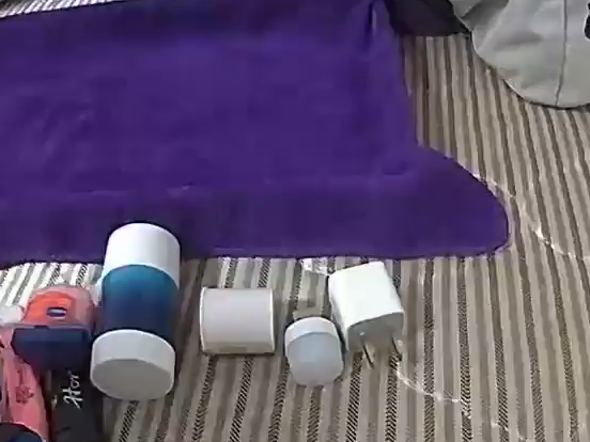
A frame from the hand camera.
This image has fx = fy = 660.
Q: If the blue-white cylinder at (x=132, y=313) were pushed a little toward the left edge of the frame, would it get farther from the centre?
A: yes
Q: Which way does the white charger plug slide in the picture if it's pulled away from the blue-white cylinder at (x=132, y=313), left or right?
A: right
